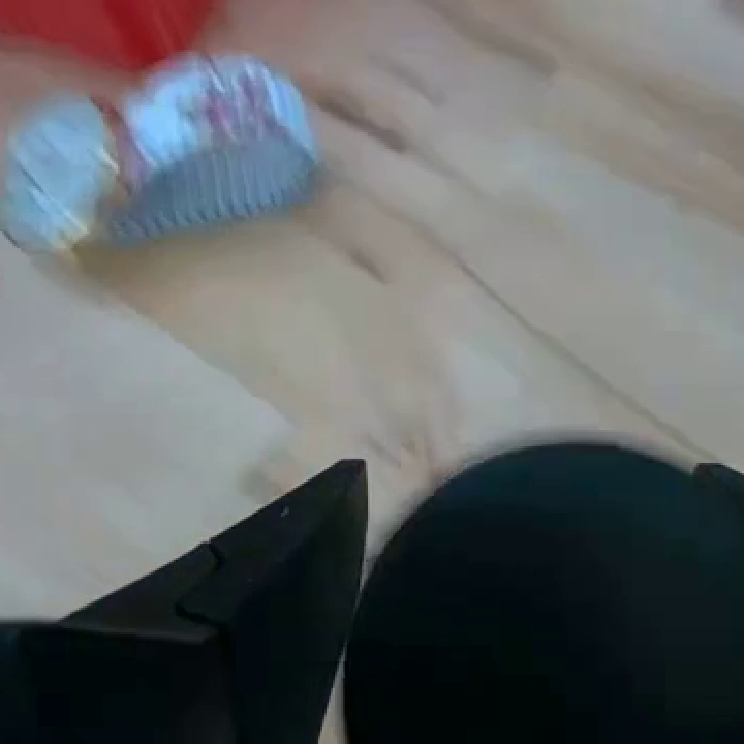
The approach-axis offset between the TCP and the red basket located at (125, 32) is 9.6 cm.
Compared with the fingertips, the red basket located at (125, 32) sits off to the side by 9.9 cm left.
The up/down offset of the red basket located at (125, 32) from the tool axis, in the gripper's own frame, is 7.8 cm up.
